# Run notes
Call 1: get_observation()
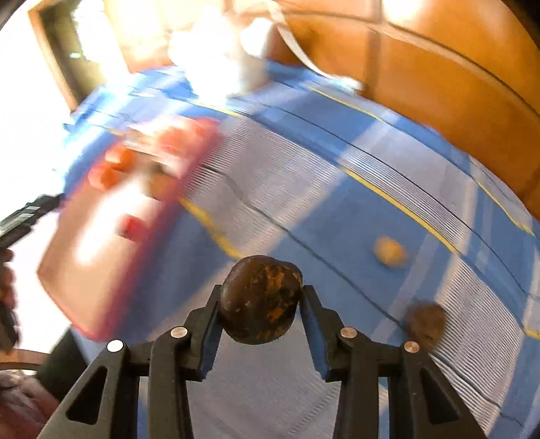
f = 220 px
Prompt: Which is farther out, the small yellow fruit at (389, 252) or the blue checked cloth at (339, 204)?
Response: The blue checked cloth sits farther back.

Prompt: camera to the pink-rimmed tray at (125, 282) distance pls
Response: Its depth is about 0.160m.

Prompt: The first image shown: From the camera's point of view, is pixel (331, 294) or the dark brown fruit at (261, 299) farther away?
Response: Pixel (331, 294) is more distant.

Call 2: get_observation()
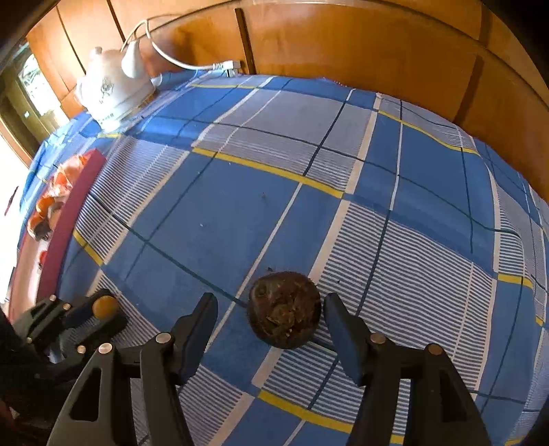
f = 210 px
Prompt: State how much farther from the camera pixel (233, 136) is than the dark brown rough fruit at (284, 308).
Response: It's 0.101m farther away.

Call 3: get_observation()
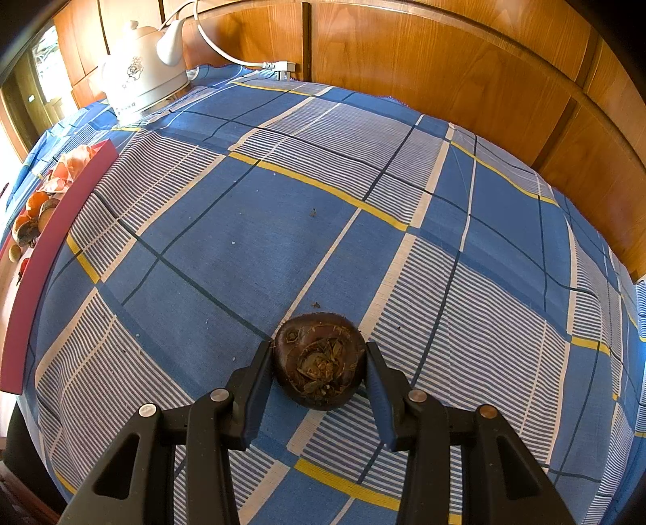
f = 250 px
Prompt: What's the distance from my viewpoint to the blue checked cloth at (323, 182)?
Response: It's about 0.178m away.

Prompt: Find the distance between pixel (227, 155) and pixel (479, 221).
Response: Roughly 0.225m in a straight line.

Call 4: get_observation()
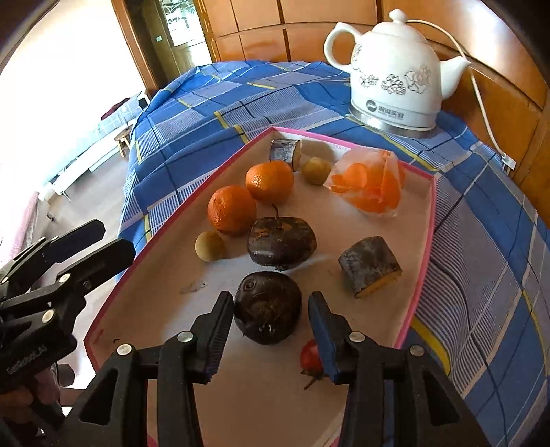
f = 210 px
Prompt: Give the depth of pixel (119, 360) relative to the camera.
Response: Roughly 0.055m from the viewpoint.

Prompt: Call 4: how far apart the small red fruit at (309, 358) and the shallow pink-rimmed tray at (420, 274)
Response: 0.085m

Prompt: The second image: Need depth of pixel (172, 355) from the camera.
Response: I'd say 0.064m.

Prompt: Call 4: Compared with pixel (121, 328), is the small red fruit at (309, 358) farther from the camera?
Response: no

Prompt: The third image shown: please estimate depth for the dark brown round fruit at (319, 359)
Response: Roughly 0.101m from the viewpoint.

